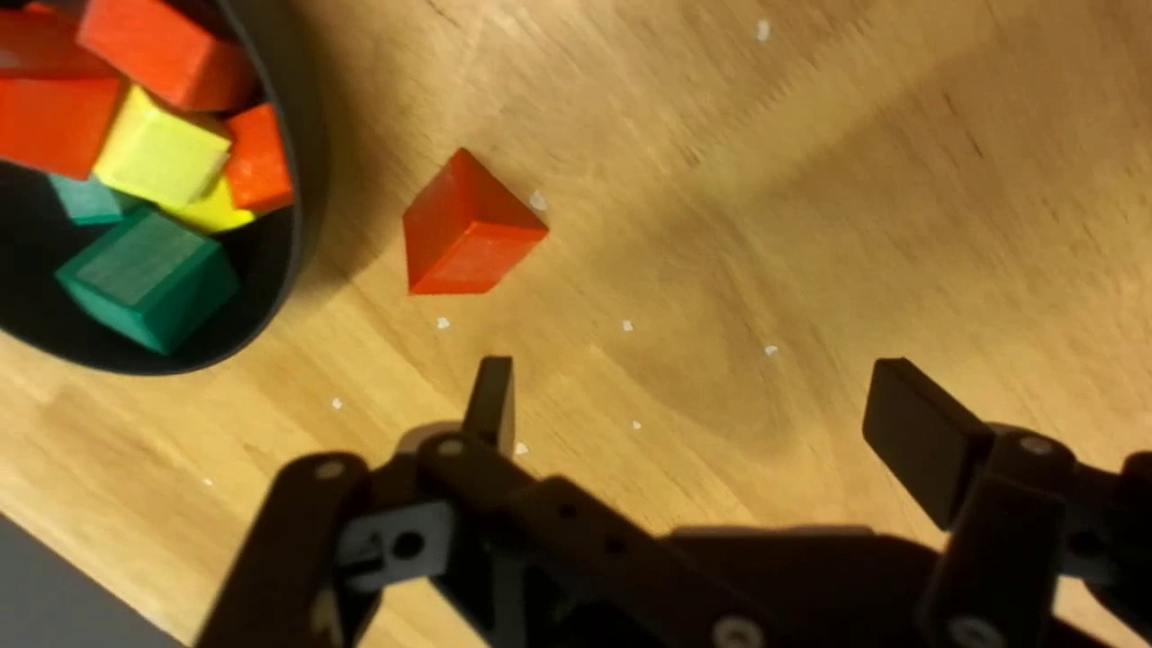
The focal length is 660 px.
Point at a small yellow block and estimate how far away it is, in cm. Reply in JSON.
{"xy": [162, 160], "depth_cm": 22.6}
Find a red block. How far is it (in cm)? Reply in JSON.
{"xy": [473, 230], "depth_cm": 22.1}
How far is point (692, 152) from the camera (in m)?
0.237
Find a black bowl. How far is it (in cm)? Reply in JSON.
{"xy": [270, 246], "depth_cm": 26.4}
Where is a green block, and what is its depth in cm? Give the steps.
Location: (149, 280)
Opposite edges: (102, 323), (197, 234)
Size in pixels = √((197 − 102)² + (323 − 234)²) = 130 px
True size ≈ 4.6 cm
Distance from the camera = focal length × true size ÷ size in pixels = 660 × 4.6 ÷ 130 = 23.4 cm
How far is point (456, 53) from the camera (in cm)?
23.3
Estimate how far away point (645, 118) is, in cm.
23.4
